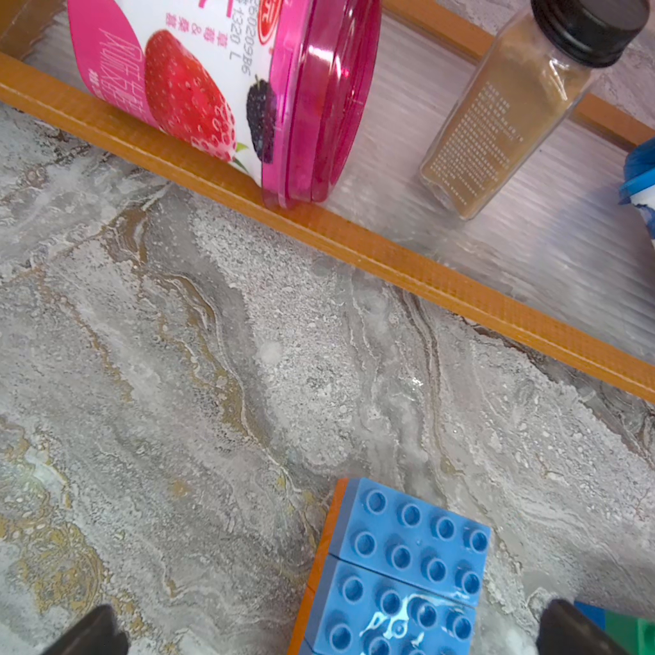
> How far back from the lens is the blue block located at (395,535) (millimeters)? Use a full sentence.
Seen from the camera, the blue block located at (395,535) lies at a depth of 177 millimeters.
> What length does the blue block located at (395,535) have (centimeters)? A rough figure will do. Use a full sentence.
In real life, the blue block located at (395,535) is about 7 centimeters long.
